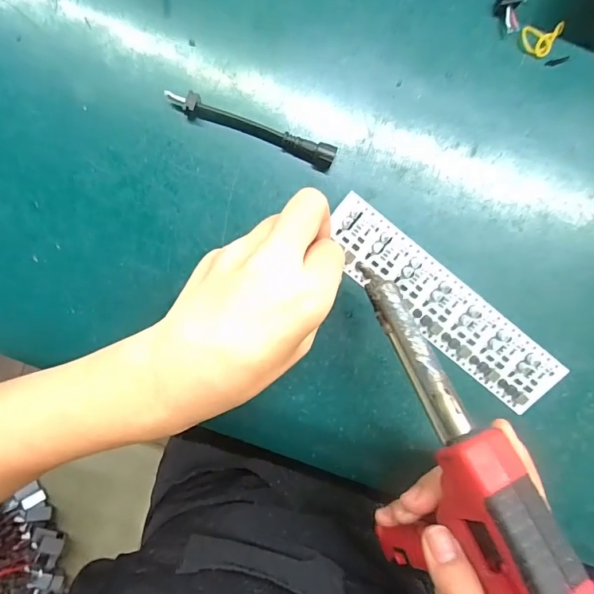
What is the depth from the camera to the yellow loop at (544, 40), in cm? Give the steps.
Opposite edges: (520, 31), (563, 31)
Real span across the view ≈ 2.6 cm
Span in pixels = 563 − 520 = 43 px
Focal length ≈ 410 px
Distance from the camera = focal length × real span ÷ span in pixels = 410 × 2.6 ÷ 43 = 24.8 cm
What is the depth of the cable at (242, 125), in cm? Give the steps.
Opposite edges: (165, 94), (333, 161)
Real span across the view ≈ 11.2 cm
Span in pixels = √((333 − 165)² + (161 − 94)²) = 181 px
Distance from the camera = focal length × real span ÷ span in pixels = 410 × 11.2 ÷ 181 = 25.4 cm
